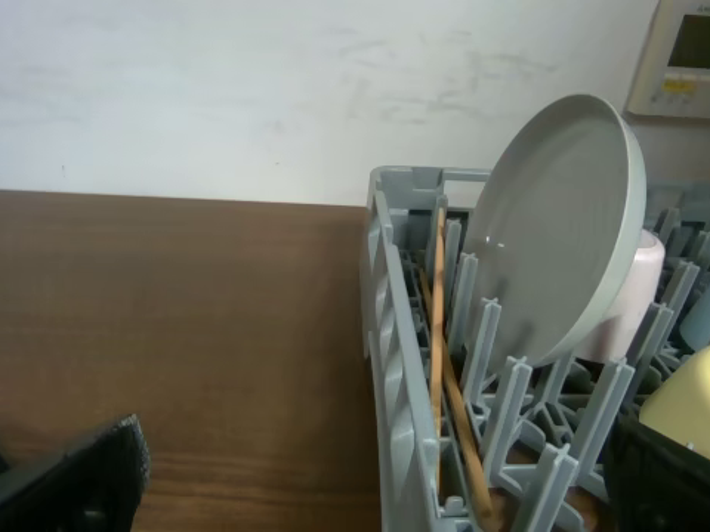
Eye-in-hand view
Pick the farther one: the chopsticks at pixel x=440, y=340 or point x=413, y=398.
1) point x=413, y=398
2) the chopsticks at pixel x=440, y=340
2)
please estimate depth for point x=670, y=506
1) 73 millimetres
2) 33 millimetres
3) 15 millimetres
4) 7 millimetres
1)
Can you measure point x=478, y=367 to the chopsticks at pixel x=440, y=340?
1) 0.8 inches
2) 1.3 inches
2)
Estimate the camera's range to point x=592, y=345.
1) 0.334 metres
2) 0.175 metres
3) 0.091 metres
1)
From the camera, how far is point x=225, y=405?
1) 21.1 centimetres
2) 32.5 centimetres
2)
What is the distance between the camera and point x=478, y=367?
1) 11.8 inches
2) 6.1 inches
1)
